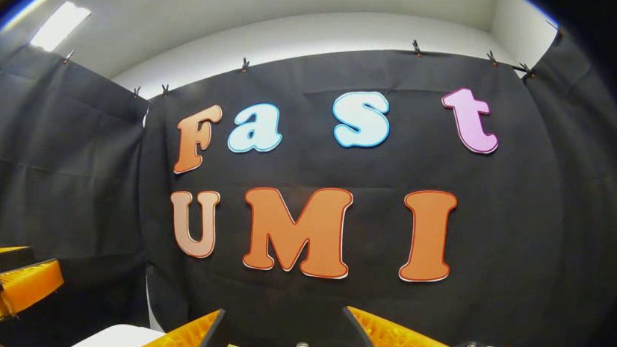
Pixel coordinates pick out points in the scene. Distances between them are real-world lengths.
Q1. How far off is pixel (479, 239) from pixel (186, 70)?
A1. Best guess: 1702 mm.

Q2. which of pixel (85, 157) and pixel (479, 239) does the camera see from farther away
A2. Probably pixel (85, 157).

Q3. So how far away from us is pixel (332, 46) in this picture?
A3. The camera is 1045 mm from pixel (332, 46).

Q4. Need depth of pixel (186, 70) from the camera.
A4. 1237 mm.

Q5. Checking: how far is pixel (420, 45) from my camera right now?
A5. Roughly 894 mm from the viewpoint.

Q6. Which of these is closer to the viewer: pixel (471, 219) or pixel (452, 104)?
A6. Going with pixel (471, 219).

